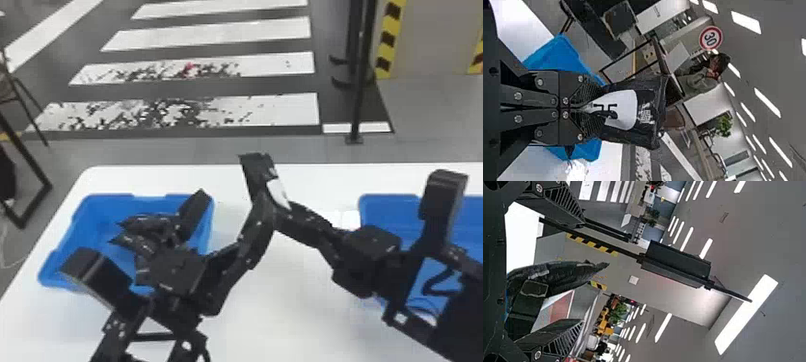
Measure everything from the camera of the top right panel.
The true width of the round sign at (710, 38) is thirty-nine centimetres.
Seen from the camera, the round sign at (710, 38) lies at a depth of three hundred fifty-eight centimetres.
